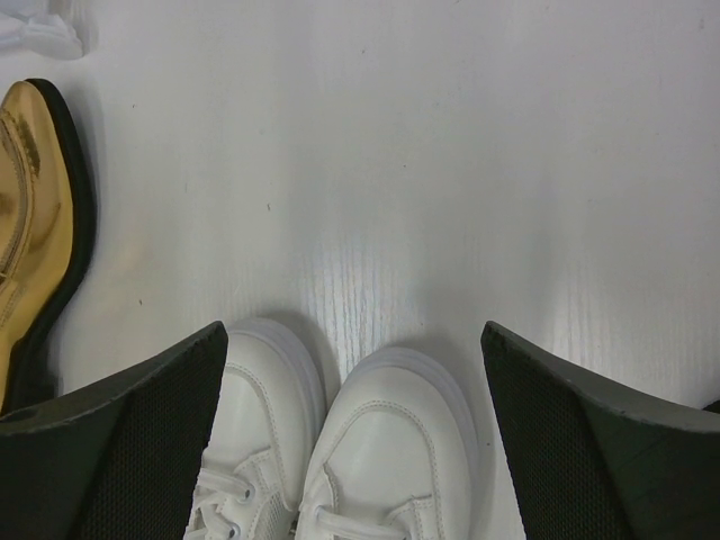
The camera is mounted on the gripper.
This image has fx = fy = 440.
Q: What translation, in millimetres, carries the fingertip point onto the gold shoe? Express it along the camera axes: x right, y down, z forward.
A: (-203, -75, 137)
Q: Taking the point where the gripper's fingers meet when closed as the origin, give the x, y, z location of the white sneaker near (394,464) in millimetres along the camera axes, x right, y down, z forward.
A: (19, 69, 55)
